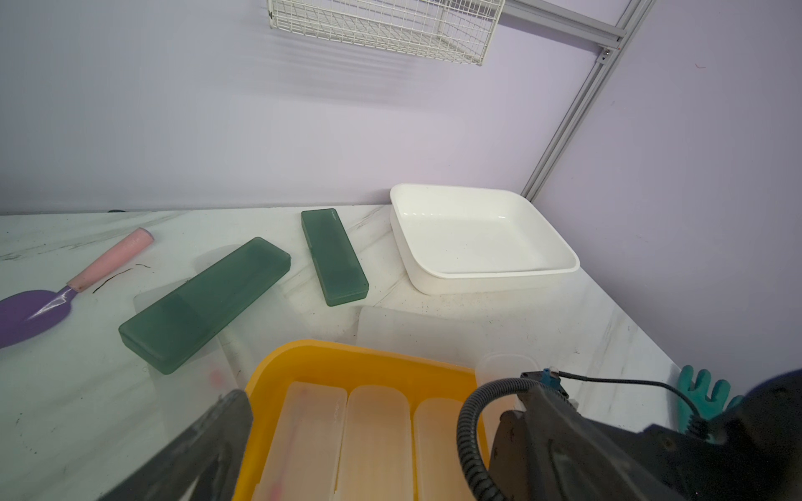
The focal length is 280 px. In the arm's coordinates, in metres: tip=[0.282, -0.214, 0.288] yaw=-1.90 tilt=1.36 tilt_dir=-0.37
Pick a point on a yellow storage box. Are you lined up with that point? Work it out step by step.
Yellow storage box: pixel (347, 355)
Going straight down, the gripper lands: below the picture
Offset right in the picture ~ -0.010 m
Offset up in the picture ~ 0.132 m
Picture right, in the arm's axes = (cos(yaw), sin(yaw)) = (cos(-1.90), sin(-1.90)) = (-0.323, -0.946)
Picture up, in the arm's axes = (-sin(yaw), cos(yaw)) = (0.946, -0.323)
Move = offset right * picture right + offset up * picture up = -0.010 * (-0.323, -0.946) + 0.132 * (0.946, -0.323) = (0.128, -0.033) m
Target = tip + move = (0.282, -0.214) + (0.128, -0.033) = (0.410, -0.247) m
Length of the move = sqrt(0.128**2 + (-0.033)**2) = 0.132 m
Lined up (within 0.02 m)? 0.132 >= 0.02, so no
